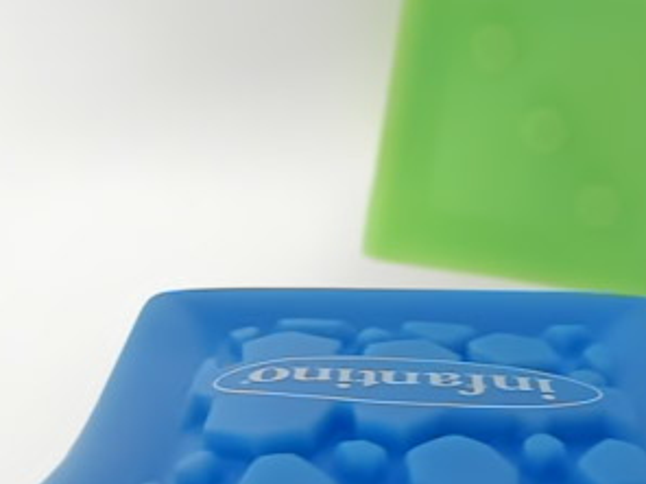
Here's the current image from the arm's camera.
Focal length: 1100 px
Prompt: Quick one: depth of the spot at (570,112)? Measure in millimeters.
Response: Around 177 millimeters.

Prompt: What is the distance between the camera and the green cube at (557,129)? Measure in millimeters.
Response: Somewhere near 178 millimeters.

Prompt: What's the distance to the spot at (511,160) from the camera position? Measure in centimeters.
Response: Depth: 18.0 centimeters.

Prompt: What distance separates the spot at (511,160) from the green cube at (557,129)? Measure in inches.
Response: ~0.4 inches

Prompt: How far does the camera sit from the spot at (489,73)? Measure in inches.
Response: Depth: 7.0 inches.

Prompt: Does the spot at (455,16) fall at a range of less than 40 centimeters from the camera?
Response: yes

